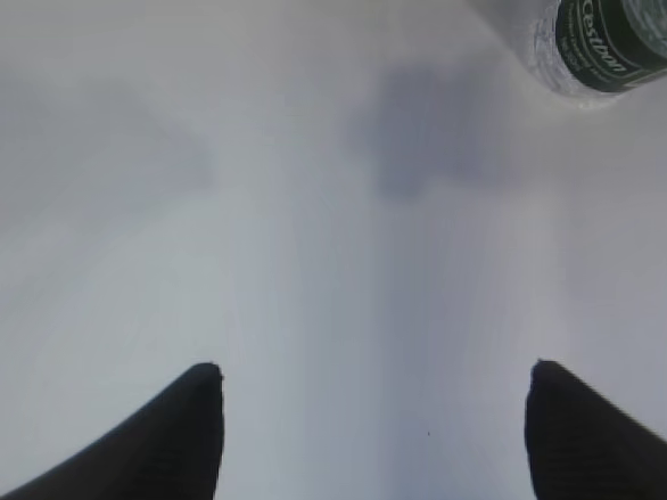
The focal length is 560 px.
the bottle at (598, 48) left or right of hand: right
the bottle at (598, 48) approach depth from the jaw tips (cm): 15.7
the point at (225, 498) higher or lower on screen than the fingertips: lower
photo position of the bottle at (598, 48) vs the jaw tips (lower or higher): higher
